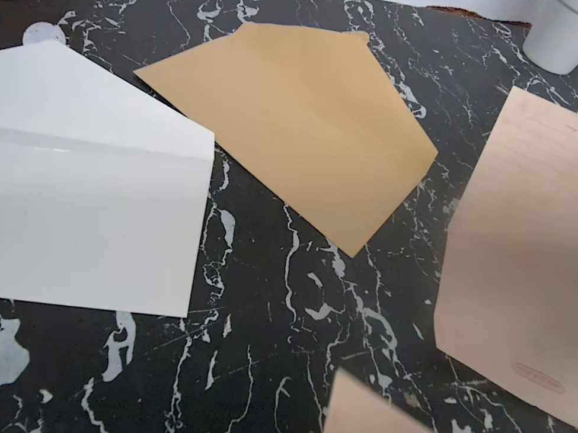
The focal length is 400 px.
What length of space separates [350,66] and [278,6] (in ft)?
0.489

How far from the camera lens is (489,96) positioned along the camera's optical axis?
0.417 m

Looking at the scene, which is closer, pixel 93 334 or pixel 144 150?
pixel 93 334

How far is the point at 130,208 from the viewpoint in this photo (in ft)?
0.798

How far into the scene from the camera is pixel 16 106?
10.25 inches

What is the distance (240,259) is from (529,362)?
0.615 feet

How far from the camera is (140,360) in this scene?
195 mm

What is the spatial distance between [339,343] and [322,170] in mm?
125

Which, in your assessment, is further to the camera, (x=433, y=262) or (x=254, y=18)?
(x=254, y=18)

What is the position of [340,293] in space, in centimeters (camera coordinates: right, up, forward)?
(3.2, -4.4, 24.0)

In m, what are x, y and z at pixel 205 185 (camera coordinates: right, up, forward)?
(-0.054, 0.019, 0.265)

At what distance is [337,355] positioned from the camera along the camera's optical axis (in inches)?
8.50

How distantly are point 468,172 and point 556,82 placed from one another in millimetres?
245

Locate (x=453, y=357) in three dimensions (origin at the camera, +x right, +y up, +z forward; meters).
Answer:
(0.098, -0.079, 0.228)

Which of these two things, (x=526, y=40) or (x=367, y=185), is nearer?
(x=367, y=185)

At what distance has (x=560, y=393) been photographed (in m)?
0.226

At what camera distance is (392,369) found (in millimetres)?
217

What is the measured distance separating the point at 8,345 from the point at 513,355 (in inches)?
10.80

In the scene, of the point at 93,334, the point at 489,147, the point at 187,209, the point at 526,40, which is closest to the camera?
the point at 93,334

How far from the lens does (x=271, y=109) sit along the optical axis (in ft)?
1.068

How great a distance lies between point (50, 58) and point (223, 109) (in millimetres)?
114

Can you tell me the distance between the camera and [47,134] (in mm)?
260

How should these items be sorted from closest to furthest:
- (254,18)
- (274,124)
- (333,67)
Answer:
(274,124) → (333,67) → (254,18)
